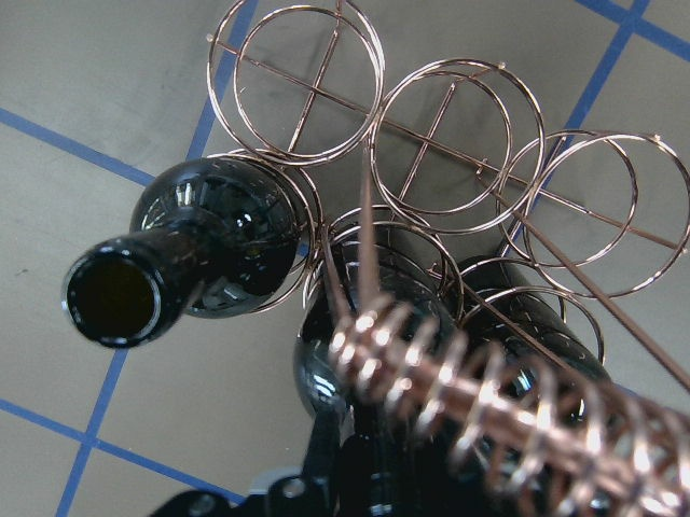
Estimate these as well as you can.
Specify the displacement of the fingertips to the coiled top bar at (507, 409), resolved along the gripper's left-right, up-down and forward-back axes. Roughly is fine.
right by 23 millimeters, up by 31 millimeters and back by 48 millimeters
